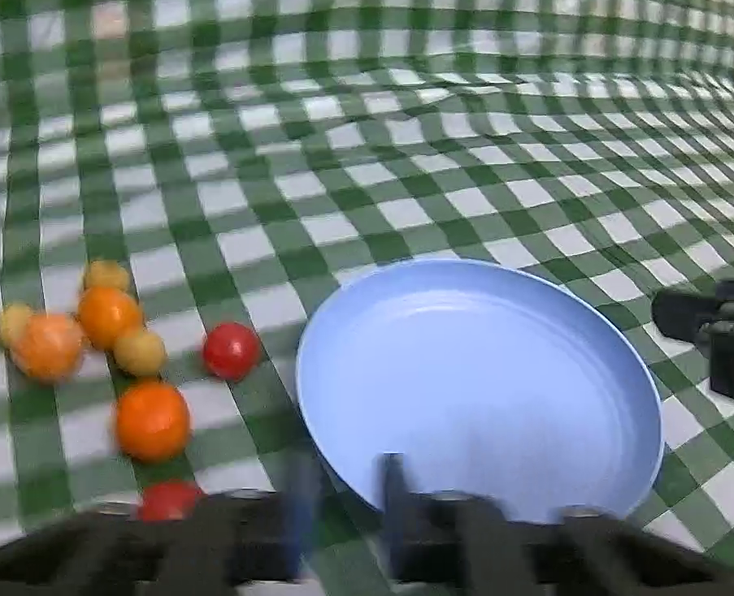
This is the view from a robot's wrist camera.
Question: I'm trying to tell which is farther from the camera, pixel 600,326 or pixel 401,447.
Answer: pixel 600,326

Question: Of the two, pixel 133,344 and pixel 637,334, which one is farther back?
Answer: pixel 637,334

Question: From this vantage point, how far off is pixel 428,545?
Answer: 3.7 in

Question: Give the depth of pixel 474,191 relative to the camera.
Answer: 19.5 in

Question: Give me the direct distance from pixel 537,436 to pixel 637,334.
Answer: 5.3 in

